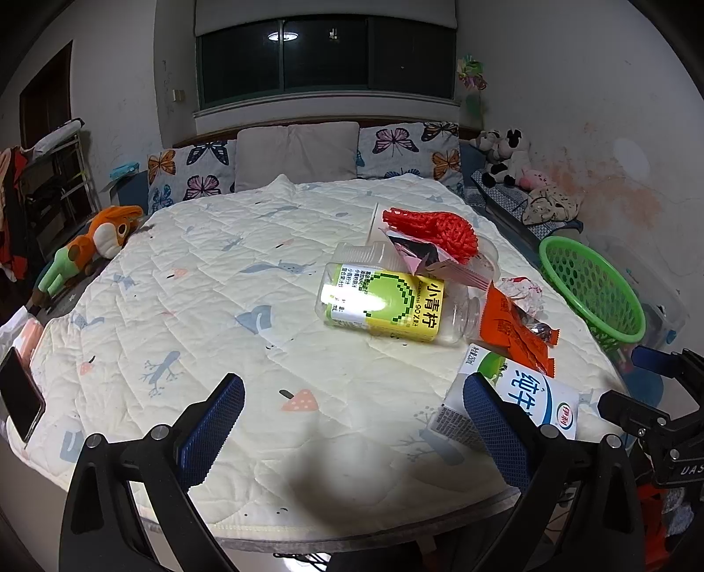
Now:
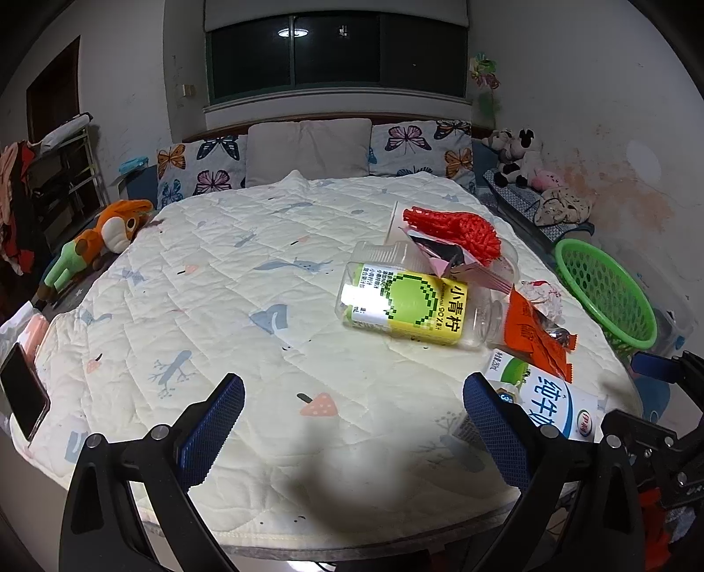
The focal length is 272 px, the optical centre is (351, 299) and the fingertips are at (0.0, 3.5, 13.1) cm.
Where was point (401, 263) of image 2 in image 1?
[378, 262]
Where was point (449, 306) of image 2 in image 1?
[426, 303]
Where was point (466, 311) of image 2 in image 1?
[443, 308]
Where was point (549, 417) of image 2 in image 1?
[527, 410]
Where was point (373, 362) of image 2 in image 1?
[353, 359]
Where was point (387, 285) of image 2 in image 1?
[365, 284]
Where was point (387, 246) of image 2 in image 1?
[366, 247]
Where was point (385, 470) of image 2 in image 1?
[364, 463]
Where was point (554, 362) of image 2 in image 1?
[534, 356]
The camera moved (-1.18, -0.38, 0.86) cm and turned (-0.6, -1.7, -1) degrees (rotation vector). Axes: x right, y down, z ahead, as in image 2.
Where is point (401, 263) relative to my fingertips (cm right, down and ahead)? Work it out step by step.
Match in image 1: (378, 262)
Lens distortion: small
Corrected for the turn = (378, 262) rotated by (0.6, 1.7, 1) degrees = (387, 260)
Disparity in x = 387 - 401 = -14 px
Pixels from centre = 387 - 351 = 36 px
Depth = (focal length · move right - pixels from centre · move ahead) / disparity = (272 · (-1.18) - 36 · 0.86) / (-14) = (-320.96 - 30.96) / (-14) = -351.92 / (-14) = 25.1 cm
Right of the camera = (x - centre x) · depth / focal length = (401 - 351) · 25.1 / 272 = 4.6 cm
Down from the camera = (y - centre y) · depth / focal length = (263 - 299) · 25.1 / 272 = -3.3 cm
Offset = (right, down, depth) - fingertips = (4.6, -3.3, 25.1) - (0.0, 3.5, 13.1) = (4.6, -6.8, 12.0) cm
Between the fingers? no
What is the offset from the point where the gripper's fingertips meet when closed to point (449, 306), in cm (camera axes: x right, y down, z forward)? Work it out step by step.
Match in image 1: (426, 303)
Lens distortion: too large to triangulate
Depth by eye ≈ 22.3 cm
Right of the camera ≈ 8.4 cm
Down from the camera ≈ 0.6 cm
Offset = (right, down, depth) - fingertips = (8.4, 0.6, 22.3) - (0.0, 3.5, 13.1) = (8.4, -2.9, 9.2) cm
Between the fingers? no
